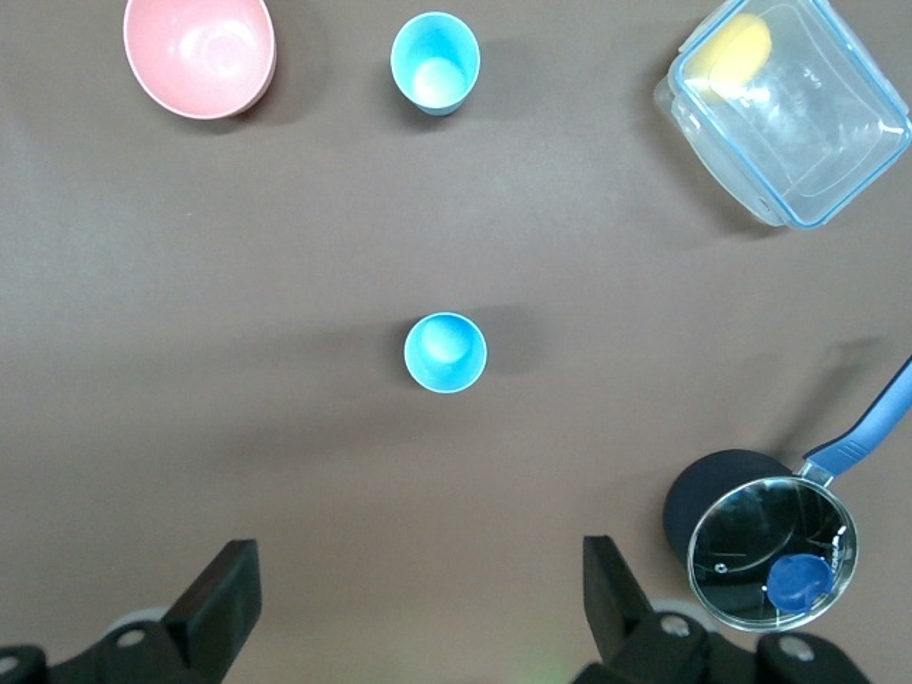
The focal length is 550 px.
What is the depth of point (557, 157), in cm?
56.0
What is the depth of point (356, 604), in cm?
65.8
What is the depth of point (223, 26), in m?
0.529
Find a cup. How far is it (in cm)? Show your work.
Pixel: (435, 57)
Edges: (402, 27), (468, 93)
Apparent size = sqrt((468 - 402)**2 + (93 - 27)**2) = 93 px
True size ~ 8.4 cm
Depth = focal length * true size / apparent size = 550 * 8.4 / 93 = 49.7 cm
